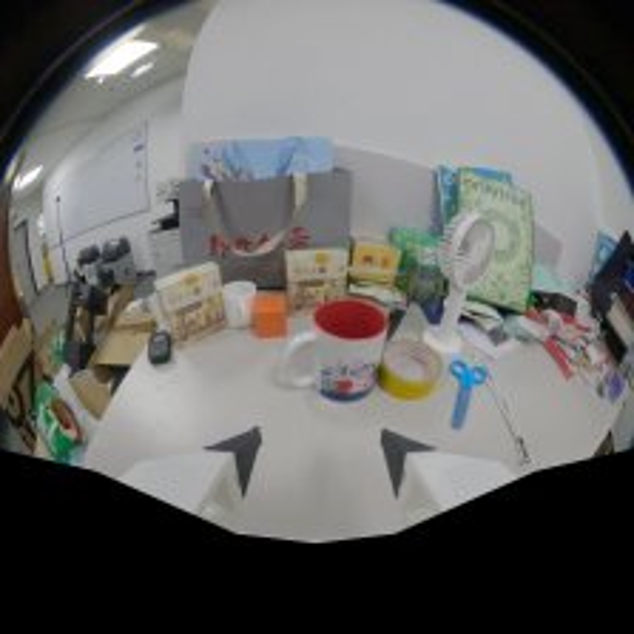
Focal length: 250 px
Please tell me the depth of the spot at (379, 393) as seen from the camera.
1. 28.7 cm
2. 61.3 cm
1
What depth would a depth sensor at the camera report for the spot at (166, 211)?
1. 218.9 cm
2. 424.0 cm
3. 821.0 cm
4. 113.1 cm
1
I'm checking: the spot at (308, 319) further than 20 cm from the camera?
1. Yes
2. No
1
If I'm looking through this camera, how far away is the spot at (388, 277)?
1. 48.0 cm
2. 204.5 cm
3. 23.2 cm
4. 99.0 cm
1
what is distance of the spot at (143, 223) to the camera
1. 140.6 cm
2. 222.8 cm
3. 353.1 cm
2
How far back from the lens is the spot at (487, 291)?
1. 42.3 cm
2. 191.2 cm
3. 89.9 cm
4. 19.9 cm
1
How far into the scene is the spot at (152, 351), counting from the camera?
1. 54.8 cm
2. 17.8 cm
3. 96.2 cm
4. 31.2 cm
4
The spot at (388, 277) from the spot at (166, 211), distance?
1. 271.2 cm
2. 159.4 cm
1
